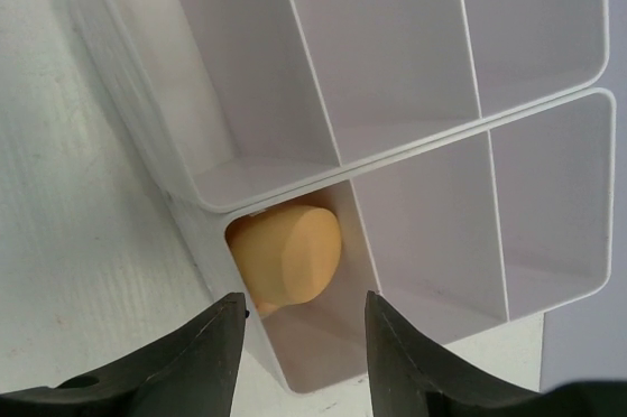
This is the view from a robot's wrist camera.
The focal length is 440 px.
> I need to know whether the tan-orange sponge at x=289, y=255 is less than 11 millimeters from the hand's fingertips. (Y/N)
N
